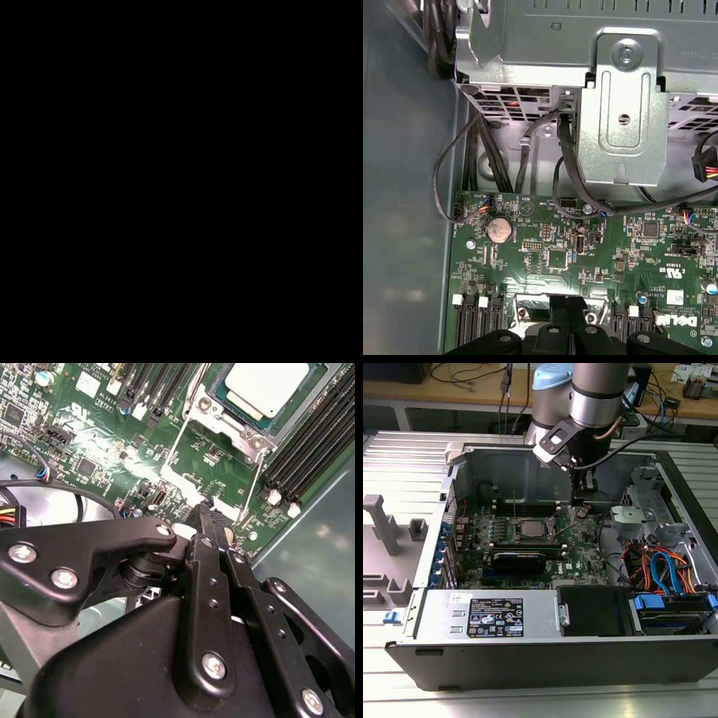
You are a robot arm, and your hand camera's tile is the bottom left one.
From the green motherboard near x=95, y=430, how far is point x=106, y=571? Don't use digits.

fifteen centimetres

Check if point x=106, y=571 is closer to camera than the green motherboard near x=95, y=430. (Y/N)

Y

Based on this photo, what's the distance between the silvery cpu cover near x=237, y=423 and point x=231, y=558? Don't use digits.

twelve centimetres

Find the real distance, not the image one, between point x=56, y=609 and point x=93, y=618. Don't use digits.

thirteen centimetres

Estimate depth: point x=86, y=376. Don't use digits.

nineteen centimetres

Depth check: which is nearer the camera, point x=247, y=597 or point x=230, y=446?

point x=247, y=597

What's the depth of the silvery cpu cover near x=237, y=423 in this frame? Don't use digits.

twenty centimetres

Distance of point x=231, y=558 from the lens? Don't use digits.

thirteen centimetres

